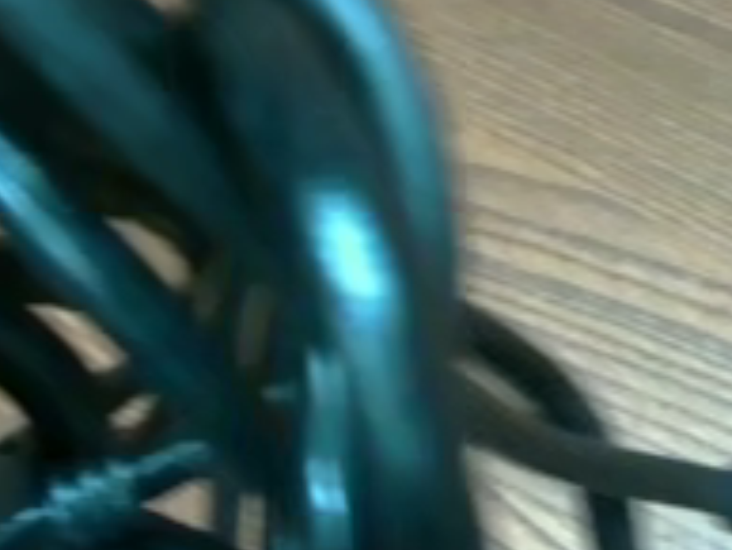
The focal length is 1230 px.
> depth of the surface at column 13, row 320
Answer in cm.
9.9 cm
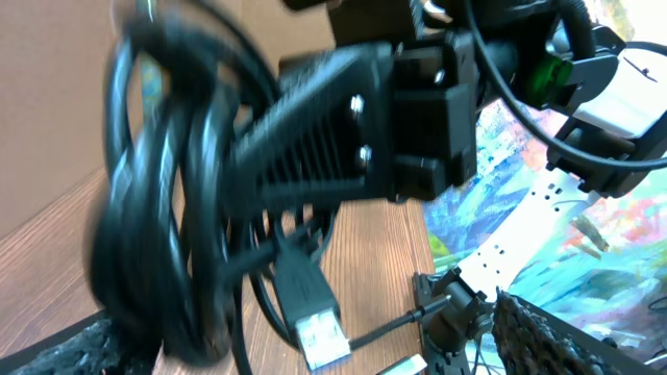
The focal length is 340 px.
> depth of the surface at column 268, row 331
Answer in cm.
54.4 cm
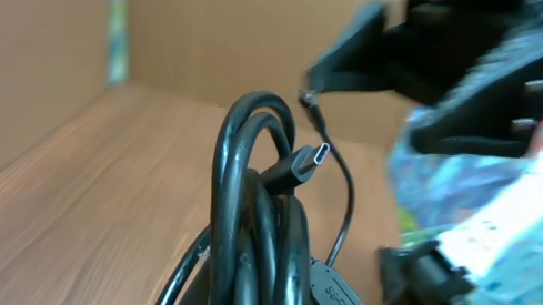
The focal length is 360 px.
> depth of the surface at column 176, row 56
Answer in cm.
99.1 cm
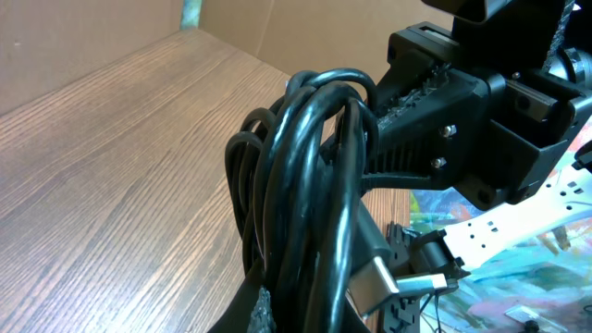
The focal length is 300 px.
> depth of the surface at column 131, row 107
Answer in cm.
63.6 cm
